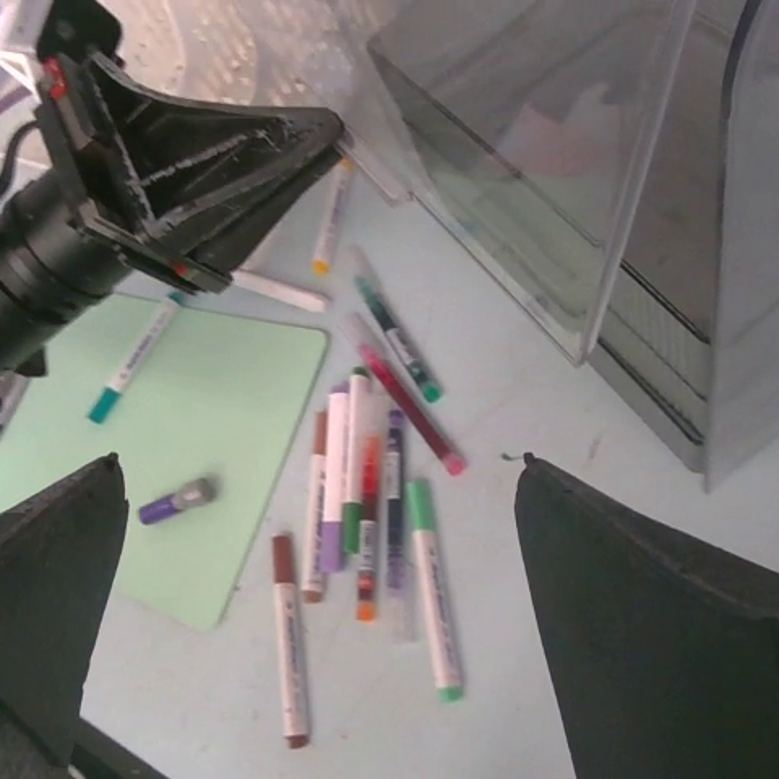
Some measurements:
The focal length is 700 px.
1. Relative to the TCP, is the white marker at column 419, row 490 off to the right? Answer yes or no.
Yes.
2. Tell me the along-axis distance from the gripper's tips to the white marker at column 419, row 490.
13.4 centimeters.
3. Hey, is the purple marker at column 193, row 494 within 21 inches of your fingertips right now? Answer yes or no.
Yes.
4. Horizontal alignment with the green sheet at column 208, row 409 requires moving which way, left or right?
Left.
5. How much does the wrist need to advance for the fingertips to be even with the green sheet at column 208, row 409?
23.5 centimeters.
